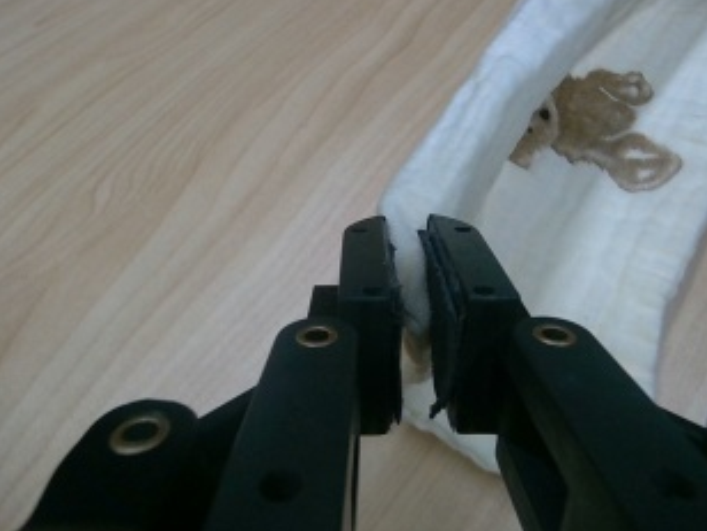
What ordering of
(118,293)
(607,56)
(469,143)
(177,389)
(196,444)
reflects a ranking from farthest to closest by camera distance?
(607,56) > (118,293) > (177,389) > (469,143) > (196,444)

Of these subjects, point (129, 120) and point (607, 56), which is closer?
point (607, 56)

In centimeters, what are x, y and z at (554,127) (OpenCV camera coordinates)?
(8.0, -5.5, 19.4)

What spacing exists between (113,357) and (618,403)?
0.541 feet

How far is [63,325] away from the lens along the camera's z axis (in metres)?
0.185

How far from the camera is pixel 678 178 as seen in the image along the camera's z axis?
18.1 centimetres

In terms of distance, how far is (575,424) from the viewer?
0.056 meters

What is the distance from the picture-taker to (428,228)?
121mm

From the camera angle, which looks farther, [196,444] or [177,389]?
[177,389]

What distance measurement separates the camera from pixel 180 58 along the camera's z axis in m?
0.257

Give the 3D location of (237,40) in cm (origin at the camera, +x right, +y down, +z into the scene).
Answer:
(-6.0, -11.7, 26.0)

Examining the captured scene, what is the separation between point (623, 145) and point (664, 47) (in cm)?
6.6

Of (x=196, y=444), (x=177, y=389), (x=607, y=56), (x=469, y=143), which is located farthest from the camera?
(x=607, y=56)

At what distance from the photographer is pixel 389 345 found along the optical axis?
3.20 inches

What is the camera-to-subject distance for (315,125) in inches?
8.75

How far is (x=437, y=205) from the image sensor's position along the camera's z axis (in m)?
0.130

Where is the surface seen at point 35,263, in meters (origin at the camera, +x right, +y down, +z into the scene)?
(-0.126, -0.001, 0.201)

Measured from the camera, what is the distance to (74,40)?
276mm

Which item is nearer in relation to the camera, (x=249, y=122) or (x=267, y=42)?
(x=249, y=122)

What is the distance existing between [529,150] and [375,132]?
6.5cm

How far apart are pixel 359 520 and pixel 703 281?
0.137 meters

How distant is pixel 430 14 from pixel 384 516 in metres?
0.231

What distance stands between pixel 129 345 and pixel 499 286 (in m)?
0.142
